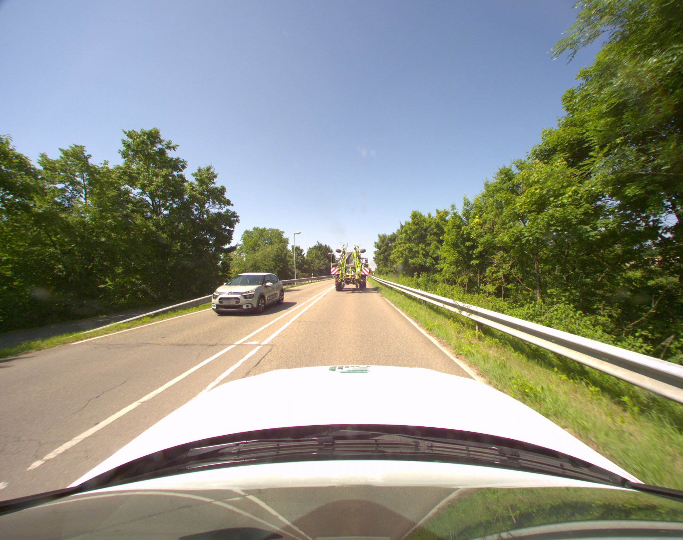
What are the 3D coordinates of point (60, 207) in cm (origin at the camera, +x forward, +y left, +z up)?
(1171, 1309, 277)

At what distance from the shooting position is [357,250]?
17.4 meters

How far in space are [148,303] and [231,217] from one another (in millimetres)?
7454

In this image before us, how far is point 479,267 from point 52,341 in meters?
23.0

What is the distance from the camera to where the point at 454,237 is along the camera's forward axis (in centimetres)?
1907

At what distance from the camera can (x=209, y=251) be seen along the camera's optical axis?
69.7 feet

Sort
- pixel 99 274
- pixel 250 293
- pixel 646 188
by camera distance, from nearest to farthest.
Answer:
pixel 646 188 → pixel 250 293 → pixel 99 274

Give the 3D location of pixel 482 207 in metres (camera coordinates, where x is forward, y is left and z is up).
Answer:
(17.84, -9.51, 4.18)

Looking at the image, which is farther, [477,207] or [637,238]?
[477,207]

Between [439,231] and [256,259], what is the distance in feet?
74.3

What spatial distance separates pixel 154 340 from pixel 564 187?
9.83 m

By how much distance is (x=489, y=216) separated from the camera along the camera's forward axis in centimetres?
1396

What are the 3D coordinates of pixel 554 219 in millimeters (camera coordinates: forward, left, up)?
(6718, -5475, 1279)

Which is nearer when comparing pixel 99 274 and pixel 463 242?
pixel 99 274

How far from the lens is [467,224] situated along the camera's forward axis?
20.2 m

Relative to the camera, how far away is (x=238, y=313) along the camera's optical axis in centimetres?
915

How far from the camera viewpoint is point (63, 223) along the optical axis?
10.6 m

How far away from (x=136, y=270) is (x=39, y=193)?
554 cm

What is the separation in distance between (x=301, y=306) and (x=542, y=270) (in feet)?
39.6

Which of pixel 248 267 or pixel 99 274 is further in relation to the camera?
pixel 248 267

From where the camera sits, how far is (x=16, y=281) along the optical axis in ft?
33.2

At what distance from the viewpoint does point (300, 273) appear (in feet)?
212

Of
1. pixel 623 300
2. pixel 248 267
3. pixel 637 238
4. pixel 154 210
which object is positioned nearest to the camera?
pixel 637 238
